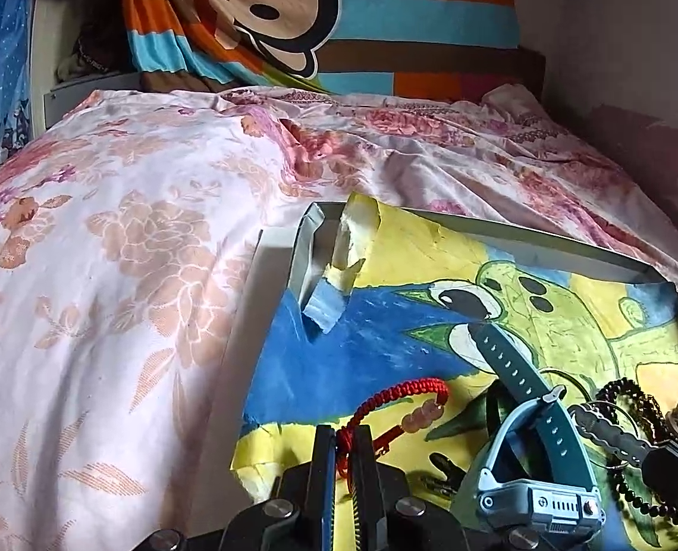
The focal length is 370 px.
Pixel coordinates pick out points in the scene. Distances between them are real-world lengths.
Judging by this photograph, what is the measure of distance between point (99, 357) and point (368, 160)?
1.613 ft

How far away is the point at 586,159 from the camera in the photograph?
2.968 feet

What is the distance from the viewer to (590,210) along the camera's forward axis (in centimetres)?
60.5

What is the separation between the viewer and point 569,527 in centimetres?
7.4

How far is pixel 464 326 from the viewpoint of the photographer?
211mm

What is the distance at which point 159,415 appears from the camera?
0.386 ft

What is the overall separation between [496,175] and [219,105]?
21.77 inches

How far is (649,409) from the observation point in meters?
0.16

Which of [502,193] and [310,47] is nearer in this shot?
[502,193]

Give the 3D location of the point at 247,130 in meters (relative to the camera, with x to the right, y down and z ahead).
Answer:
(-0.107, -0.176, 0.405)

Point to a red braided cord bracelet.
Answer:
(397, 394)

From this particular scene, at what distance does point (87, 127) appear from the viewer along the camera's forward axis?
0.33 metres

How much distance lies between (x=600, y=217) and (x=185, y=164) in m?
0.70

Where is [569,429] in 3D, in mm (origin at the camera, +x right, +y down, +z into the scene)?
(95, 58, 117)

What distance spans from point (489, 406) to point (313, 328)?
95 millimetres

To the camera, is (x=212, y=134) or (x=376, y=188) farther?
(x=376, y=188)

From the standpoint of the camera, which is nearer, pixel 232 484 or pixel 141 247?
pixel 232 484

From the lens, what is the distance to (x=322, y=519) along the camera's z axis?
0.07 meters
